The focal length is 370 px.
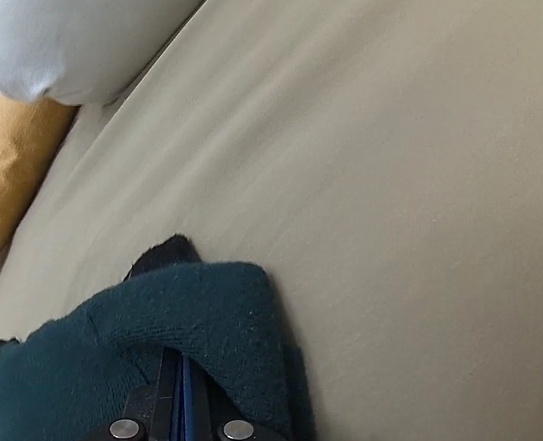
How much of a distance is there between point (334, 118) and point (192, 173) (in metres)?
0.077

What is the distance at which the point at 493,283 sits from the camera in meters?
0.074

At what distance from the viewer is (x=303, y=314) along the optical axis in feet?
0.344

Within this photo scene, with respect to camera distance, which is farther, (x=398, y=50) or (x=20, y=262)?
(x=20, y=262)

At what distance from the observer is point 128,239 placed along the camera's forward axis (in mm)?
192

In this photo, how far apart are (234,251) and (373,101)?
0.244 ft

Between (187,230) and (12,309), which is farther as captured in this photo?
(12,309)

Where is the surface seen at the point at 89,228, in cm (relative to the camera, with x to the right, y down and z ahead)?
(-12.9, 0.4, 23.9)

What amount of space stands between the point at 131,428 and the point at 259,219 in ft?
0.274

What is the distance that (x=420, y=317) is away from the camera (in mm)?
83

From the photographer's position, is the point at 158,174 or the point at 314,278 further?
the point at 158,174

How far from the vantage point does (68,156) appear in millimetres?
409

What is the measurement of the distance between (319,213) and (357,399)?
0.058 meters

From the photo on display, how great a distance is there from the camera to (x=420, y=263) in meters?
0.089

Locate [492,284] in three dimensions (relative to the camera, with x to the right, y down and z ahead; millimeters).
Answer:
(53, 13, 74)

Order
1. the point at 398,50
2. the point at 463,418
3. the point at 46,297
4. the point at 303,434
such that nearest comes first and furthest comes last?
1. the point at 463,418
2. the point at 303,434
3. the point at 398,50
4. the point at 46,297

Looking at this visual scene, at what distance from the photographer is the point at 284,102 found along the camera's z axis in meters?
0.152

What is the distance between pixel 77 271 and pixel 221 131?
145 millimetres

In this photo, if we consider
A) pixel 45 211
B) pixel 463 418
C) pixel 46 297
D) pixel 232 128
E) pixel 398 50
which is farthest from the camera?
pixel 45 211

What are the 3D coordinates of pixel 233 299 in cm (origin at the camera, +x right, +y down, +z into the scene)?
(-1.1, 2.4, 10.9)

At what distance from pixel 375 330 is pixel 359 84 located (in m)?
0.087

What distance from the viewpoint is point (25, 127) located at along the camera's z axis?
1.484ft

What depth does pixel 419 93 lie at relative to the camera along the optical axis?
11.0cm
